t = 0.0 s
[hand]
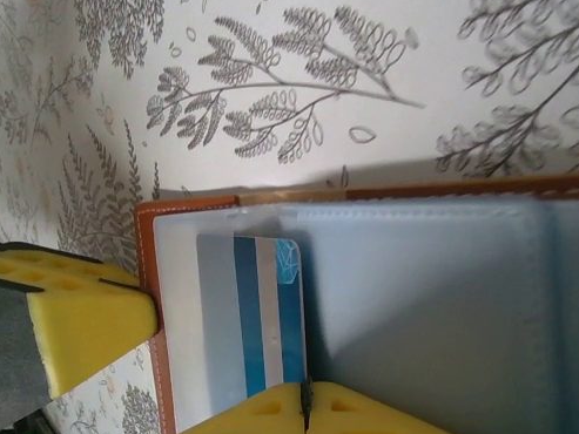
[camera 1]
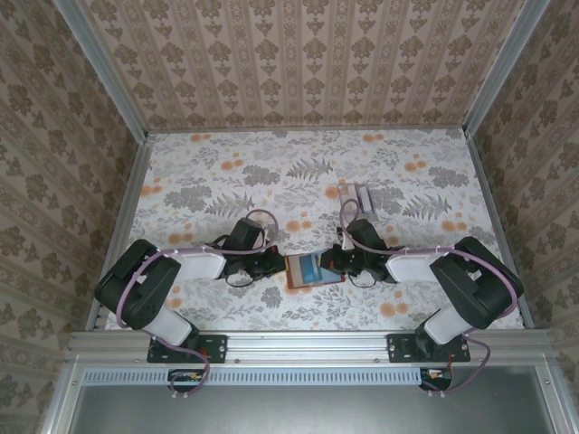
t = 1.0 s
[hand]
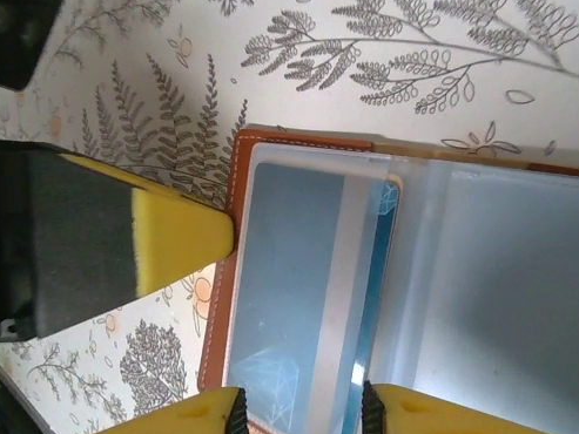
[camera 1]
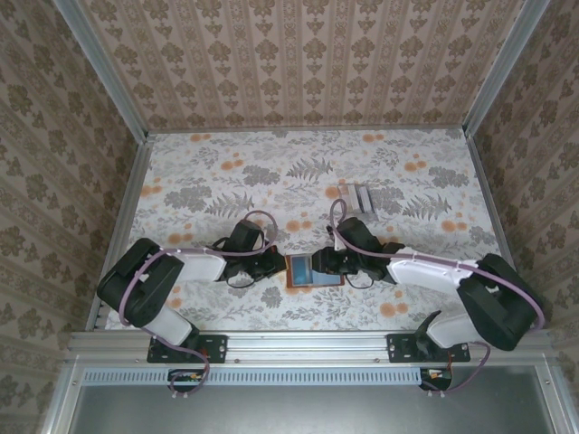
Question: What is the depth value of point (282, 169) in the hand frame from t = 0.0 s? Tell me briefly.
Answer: Around 11.3 centimeters.

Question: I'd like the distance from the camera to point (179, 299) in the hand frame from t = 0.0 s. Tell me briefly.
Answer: Approximately 14.8 centimeters.

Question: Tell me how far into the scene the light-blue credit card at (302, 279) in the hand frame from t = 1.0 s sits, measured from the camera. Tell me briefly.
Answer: The depth is 14.3 centimeters.

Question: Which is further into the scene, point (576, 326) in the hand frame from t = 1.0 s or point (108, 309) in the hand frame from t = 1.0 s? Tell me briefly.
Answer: Farther: point (108, 309) in the hand frame from t = 1.0 s

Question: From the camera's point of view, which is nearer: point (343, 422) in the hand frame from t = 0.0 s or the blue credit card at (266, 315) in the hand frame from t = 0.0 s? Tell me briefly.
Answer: Point (343, 422) in the hand frame from t = 0.0 s is closer.

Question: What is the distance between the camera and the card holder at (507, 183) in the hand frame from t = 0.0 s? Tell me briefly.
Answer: Close to 7.2 centimeters.

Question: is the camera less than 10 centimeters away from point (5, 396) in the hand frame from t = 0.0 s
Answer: No

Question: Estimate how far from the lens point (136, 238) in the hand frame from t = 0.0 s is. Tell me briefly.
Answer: It's 16.7 centimeters away.

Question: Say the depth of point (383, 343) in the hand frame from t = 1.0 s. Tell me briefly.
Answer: About 13.4 centimeters from the camera.

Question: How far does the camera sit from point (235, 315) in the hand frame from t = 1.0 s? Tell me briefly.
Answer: Roughly 16.6 centimeters.

